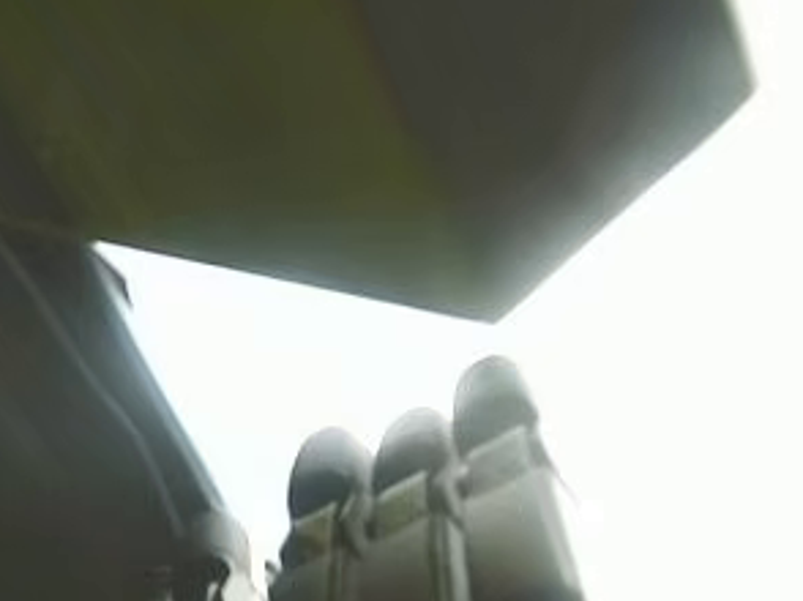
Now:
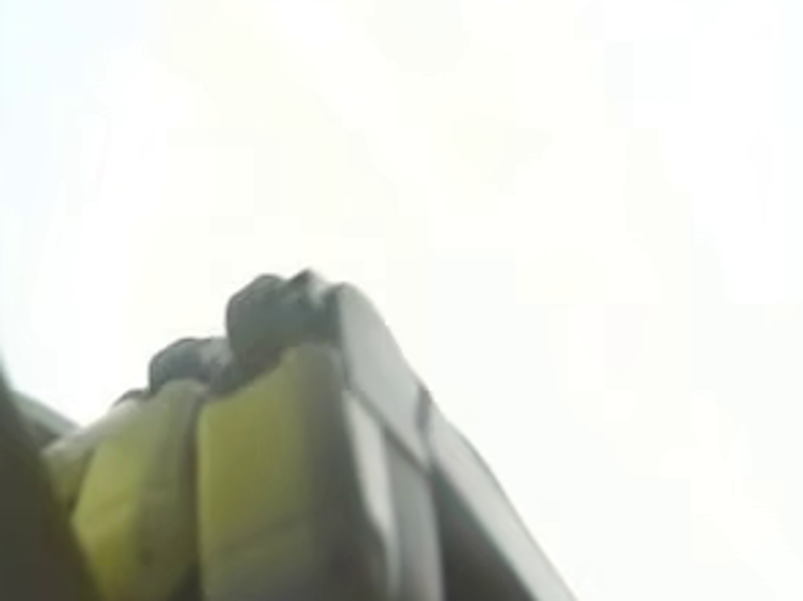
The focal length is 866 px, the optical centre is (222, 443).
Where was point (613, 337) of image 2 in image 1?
[756, 173]
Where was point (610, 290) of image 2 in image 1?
[761, 119]
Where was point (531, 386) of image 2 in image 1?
[656, 224]
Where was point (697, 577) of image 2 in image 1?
out of view
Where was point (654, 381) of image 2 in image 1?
[794, 225]
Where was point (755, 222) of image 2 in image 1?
out of view
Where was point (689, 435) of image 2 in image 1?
out of view
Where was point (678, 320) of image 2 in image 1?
out of view
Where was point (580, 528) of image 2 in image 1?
[687, 383]
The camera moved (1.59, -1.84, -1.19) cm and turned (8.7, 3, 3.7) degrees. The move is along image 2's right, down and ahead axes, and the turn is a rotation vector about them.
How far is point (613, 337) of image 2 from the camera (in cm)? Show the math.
Match in image 1: (756, 173)
Lens distortion: too large to triangulate
Depth ≈ 31.9 cm
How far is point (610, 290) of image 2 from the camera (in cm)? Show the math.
Match in image 1: (761, 119)
Lens distortion: too large to triangulate
Depth ≈ 31.3 cm
